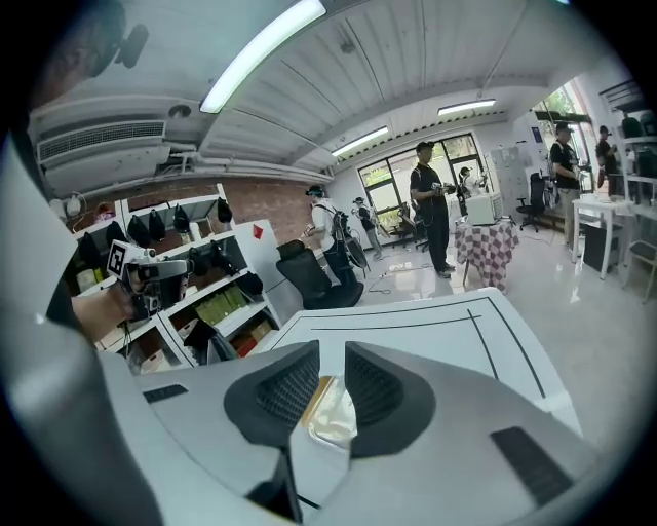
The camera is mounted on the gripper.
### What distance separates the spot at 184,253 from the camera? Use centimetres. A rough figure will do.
113 cm

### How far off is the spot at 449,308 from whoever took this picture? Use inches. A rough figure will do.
15 in

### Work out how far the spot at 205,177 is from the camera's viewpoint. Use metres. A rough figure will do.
1.87 m

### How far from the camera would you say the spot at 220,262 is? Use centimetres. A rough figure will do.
132 cm

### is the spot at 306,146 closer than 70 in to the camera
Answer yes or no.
no

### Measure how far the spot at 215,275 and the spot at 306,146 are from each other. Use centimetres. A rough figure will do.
298 cm

